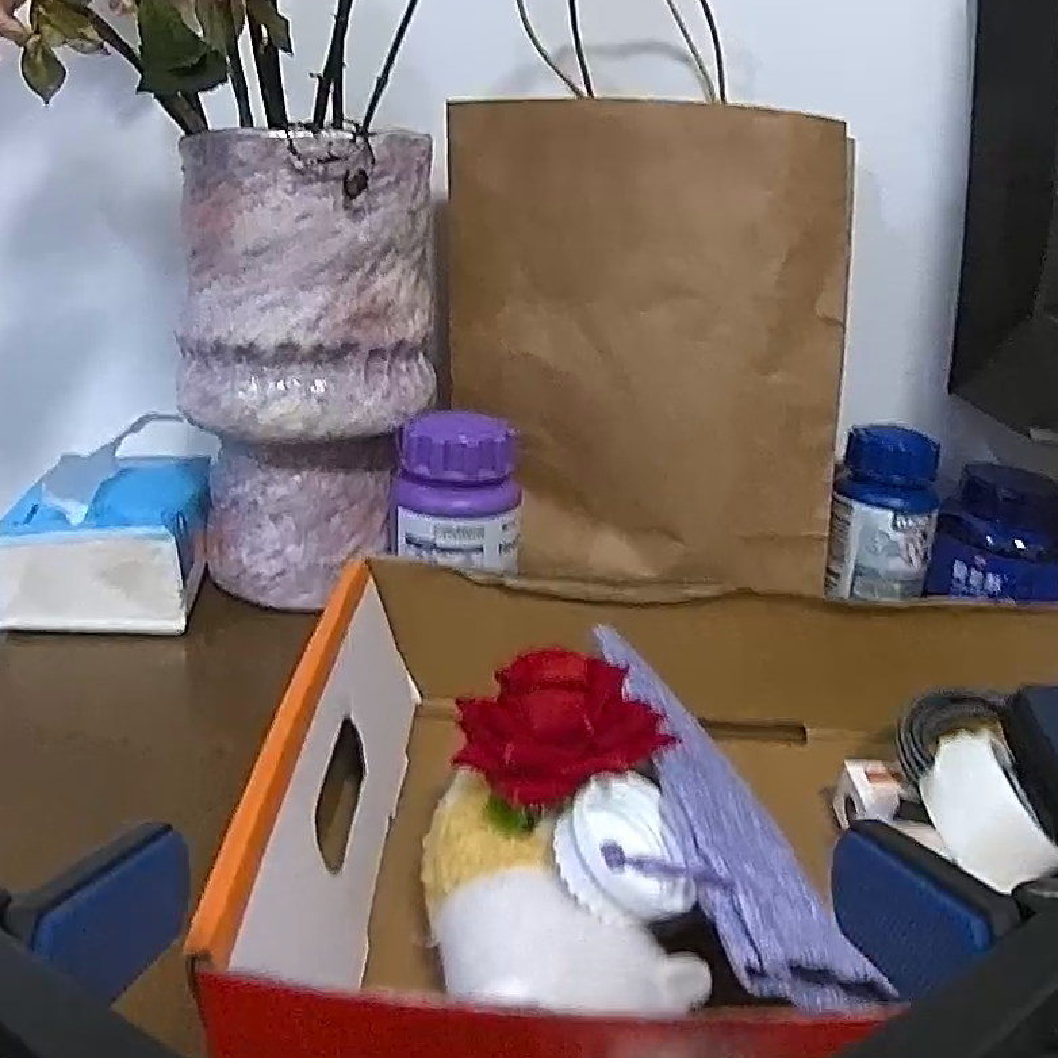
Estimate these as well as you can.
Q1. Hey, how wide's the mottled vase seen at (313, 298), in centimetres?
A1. 12.3 cm.

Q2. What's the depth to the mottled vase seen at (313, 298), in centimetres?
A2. 43.2 cm.

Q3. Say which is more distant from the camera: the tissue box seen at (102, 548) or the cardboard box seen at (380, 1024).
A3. The tissue box.

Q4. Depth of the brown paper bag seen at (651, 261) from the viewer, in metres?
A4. 0.465 m.

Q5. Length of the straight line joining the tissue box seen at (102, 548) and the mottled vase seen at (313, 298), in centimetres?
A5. 15.5 cm.

